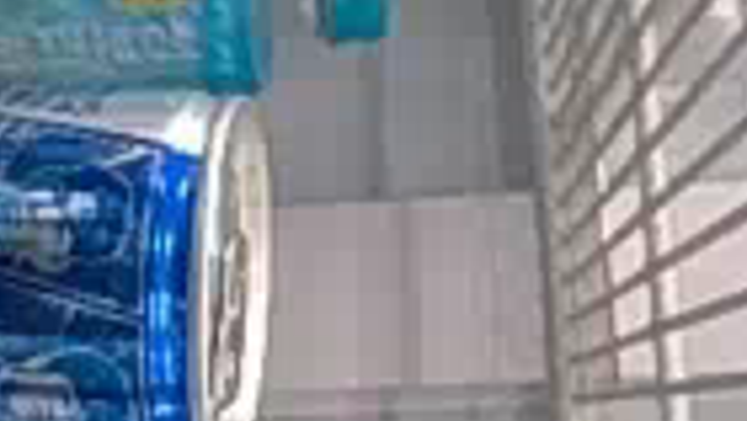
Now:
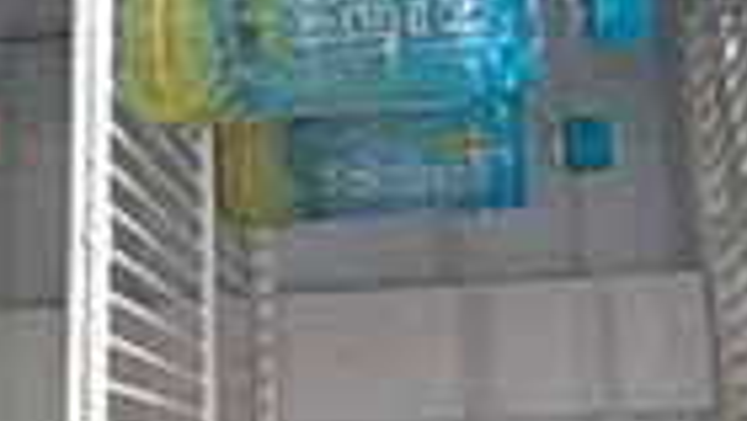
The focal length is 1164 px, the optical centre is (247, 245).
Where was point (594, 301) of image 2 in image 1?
[387, 231]
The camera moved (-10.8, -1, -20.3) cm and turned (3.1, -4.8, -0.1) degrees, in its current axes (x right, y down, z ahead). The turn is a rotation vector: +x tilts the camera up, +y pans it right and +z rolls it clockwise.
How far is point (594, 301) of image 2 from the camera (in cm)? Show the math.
Same point in image 1: (387, 231)
Lens distortion: small
Corrected for the turn = (387, 231) rotated by (-3.1, 4.8, 0.1) degrees = (487, 295)
Parallax in x = 487 - 594 = -107 px
Pixels from centre = 487 - 247 = 240 px
Depth = (focal length * move right - pixels from centre * move ahead) / parallax = (1164 * (-10.8) - 240 * (-20.3)) / (-107) = (-12571.2 - (-4872)) / (-107) = -7699.2 / (-107) = 72.0 cm
